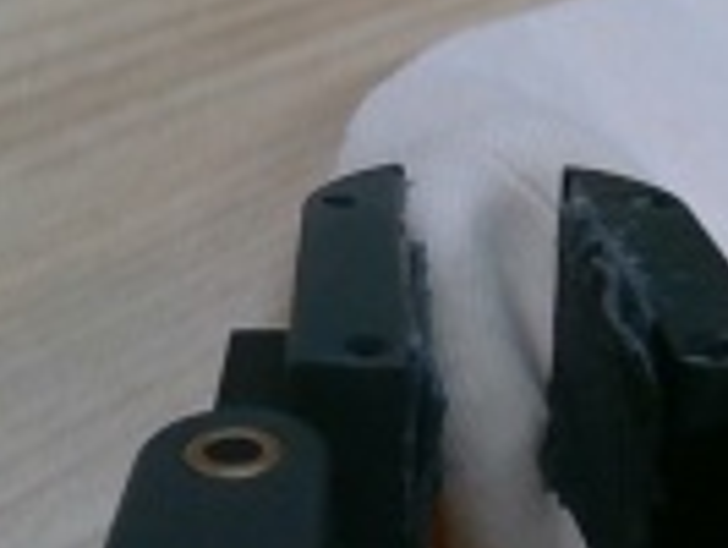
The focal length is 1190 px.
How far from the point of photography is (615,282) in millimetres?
87

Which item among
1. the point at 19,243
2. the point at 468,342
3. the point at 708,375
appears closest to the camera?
the point at 708,375

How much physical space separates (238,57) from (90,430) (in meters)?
0.050

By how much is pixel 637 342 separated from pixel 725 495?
11 millimetres

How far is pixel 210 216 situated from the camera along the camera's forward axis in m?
0.128

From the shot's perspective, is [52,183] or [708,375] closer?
[708,375]

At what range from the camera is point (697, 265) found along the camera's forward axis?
85 mm

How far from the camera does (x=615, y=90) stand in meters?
0.130

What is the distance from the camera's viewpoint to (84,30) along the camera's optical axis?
0.450 ft

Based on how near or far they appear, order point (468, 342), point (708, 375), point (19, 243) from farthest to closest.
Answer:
1. point (19, 243)
2. point (468, 342)
3. point (708, 375)

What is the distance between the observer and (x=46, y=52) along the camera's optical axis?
0.134 meters

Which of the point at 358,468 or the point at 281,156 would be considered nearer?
the point at 358,468

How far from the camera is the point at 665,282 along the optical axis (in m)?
0.082

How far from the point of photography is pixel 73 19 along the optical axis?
5.43 inches

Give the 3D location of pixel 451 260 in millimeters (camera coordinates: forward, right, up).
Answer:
(102, 8, 1)

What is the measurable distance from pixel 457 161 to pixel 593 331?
0.094 feet

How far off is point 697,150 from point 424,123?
3.1 cm

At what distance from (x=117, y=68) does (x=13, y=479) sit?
0.050 m

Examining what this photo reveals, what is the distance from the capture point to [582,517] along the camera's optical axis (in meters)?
0.088

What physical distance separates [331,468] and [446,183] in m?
0.042

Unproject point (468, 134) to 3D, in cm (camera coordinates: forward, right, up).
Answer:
(11.6, 1.0, 1.4)

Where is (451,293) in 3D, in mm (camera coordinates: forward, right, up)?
(101, 7, -2)

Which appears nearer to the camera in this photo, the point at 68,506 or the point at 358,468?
the point at 358,468
